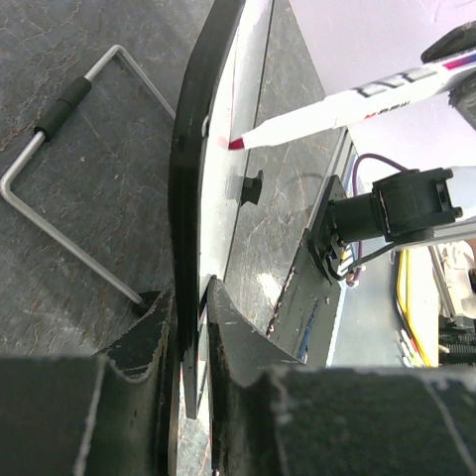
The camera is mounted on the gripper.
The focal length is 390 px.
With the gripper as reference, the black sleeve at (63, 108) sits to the left.
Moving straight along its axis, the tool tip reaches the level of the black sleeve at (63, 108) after 12.0 cm.
